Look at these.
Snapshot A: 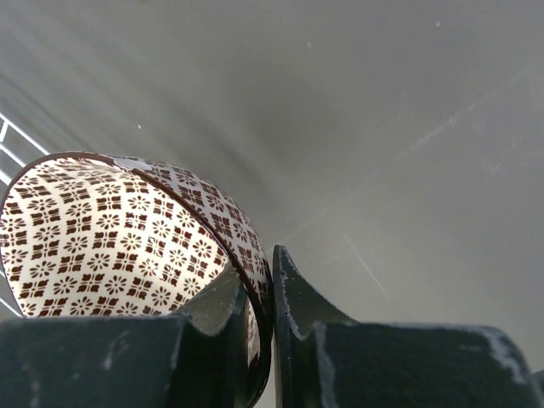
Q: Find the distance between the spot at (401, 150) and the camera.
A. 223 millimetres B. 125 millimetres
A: A
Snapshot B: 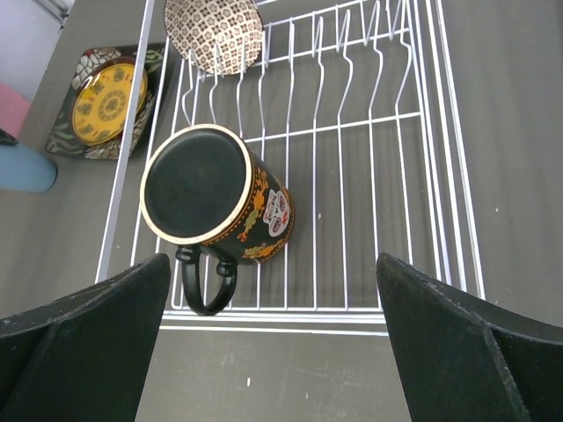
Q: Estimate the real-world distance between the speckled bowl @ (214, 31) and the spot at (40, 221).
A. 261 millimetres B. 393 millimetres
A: B
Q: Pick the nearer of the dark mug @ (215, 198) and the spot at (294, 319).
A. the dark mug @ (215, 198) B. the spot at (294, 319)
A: A
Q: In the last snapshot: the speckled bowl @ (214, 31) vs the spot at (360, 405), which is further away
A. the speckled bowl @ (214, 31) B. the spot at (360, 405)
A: A
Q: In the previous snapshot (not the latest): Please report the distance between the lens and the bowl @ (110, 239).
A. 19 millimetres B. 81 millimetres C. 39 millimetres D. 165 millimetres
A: D
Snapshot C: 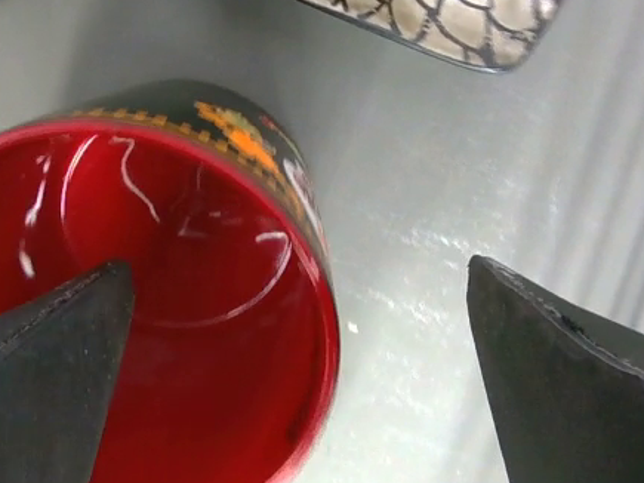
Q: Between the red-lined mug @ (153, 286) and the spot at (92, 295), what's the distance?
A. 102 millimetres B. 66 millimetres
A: A
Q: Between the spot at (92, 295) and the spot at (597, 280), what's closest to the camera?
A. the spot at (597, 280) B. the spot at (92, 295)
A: B
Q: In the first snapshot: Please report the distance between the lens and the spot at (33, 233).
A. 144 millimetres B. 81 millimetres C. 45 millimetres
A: A
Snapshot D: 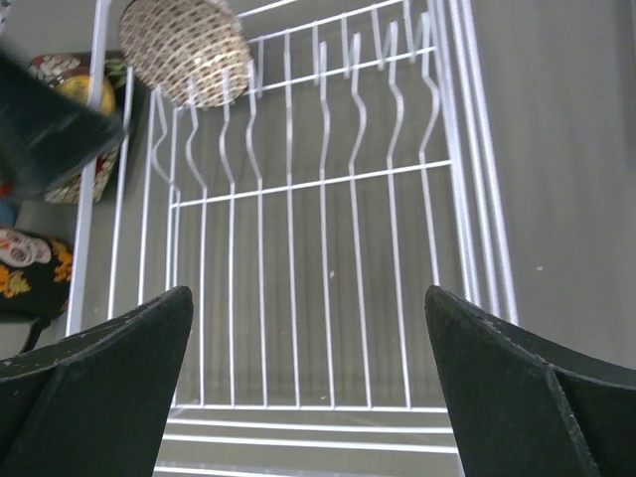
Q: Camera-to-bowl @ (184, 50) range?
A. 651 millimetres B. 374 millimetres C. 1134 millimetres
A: B
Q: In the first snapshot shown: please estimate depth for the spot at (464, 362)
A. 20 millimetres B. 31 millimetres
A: B
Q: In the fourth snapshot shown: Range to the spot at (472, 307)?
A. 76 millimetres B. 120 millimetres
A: B
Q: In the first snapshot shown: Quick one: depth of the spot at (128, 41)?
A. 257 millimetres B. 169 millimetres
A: A
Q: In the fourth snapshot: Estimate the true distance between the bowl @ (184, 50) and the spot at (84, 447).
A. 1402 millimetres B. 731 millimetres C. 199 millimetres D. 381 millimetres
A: D
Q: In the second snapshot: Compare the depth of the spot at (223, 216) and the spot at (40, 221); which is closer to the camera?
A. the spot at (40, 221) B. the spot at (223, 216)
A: B
